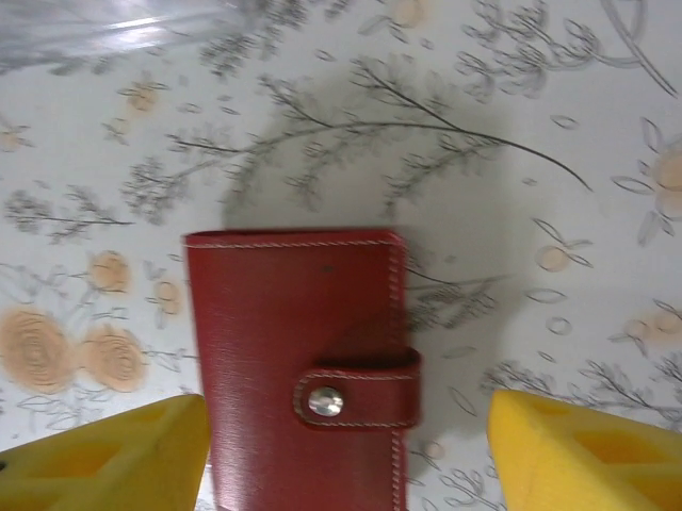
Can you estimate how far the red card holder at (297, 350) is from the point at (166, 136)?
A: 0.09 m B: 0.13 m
A: 0.09 m
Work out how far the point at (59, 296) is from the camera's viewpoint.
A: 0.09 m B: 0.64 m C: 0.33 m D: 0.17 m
D: 0.17 m
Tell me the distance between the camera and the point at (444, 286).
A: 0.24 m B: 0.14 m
B: 0.14 m
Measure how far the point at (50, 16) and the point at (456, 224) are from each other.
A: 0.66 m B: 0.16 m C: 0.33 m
B: 0.16 m
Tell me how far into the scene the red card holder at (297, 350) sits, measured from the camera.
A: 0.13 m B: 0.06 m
A: 0.13 m
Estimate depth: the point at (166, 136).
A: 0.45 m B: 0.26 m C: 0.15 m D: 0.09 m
C: 0.15 m
